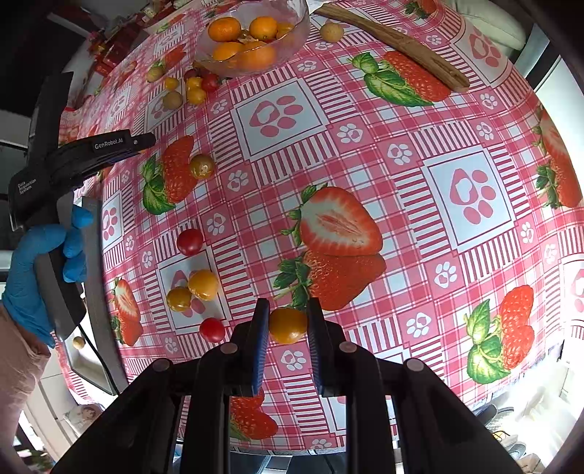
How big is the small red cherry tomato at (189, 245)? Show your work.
Physical size ≈ 2.3 cm
Edges: (189, 228), (189, 256)
Size in pixels = 256 - 228 = 28 px
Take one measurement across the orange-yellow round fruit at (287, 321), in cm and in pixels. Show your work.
Physical size ≈ 2.0 cm
Edges: (287, 307), (287, 344)
Size in pixels = 344 - 307 = 37 px
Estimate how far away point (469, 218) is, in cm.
12.5
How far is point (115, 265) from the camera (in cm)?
22.7
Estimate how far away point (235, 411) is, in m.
0.17
